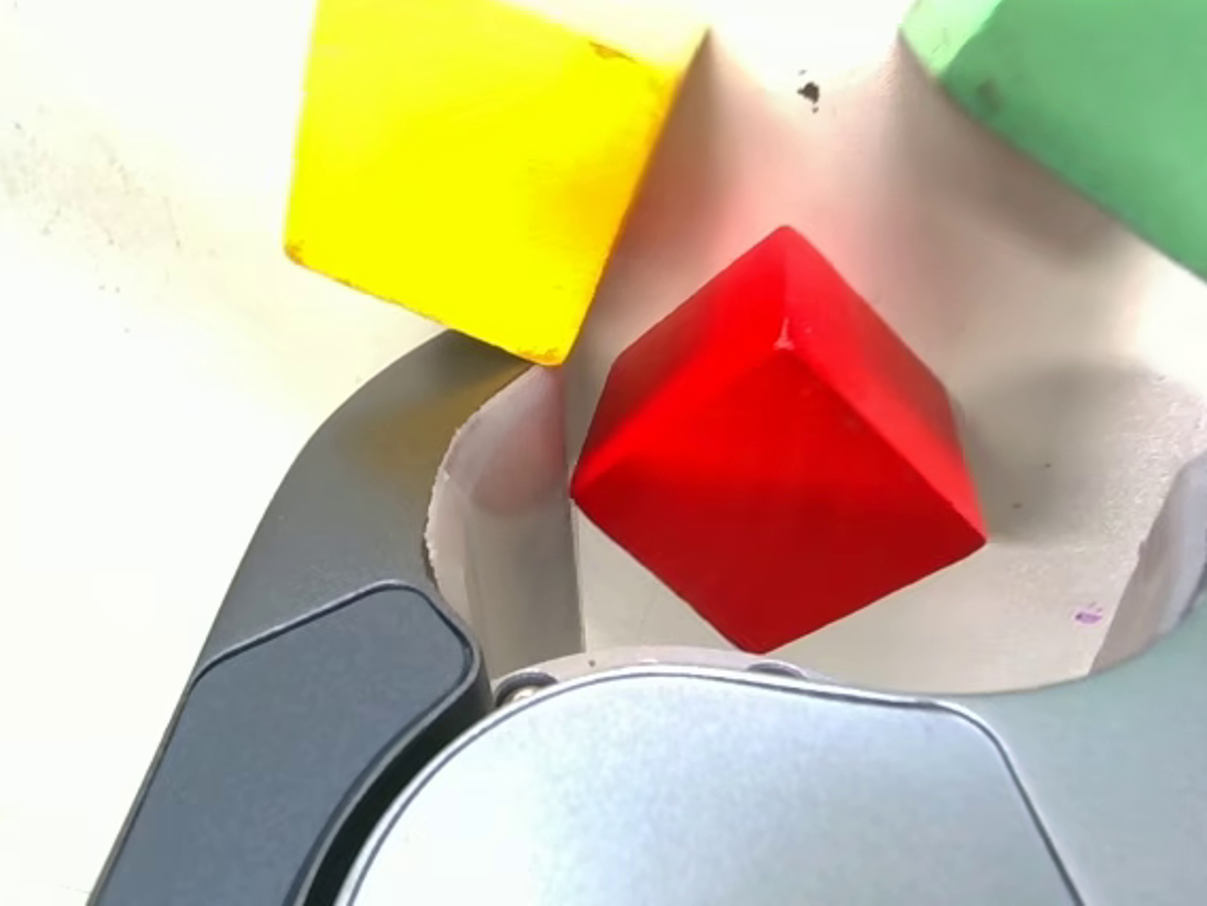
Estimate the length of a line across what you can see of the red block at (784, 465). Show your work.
Real size ≈ 5.3 cm
Opposite edges: (662, 580), (907, 351)
Size in pixels = sqrt((907 - 662)^2 + (580 - 351)^2) = 335 px
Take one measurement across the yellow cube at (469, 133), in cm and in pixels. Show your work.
Real size ≈ 4.0 cm
Opposite edges: (307, 66), (631, 201)
Size in pixels = sqrt((631 - 307)^2 + (201 - 66)^2) = 351 px
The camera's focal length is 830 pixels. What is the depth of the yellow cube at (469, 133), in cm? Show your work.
Distance from the camera = focal length * real size / size in pixels = 830 * 4.0 / 351 = 9.5 cm
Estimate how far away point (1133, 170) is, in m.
0.082
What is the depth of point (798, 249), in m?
0.126
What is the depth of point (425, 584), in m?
0.074
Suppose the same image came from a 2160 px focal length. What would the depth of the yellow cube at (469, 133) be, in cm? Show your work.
Distance from the camera = focal length * real size / size in pixels = 2160 * 4.0 / 351 = 24.6 cm
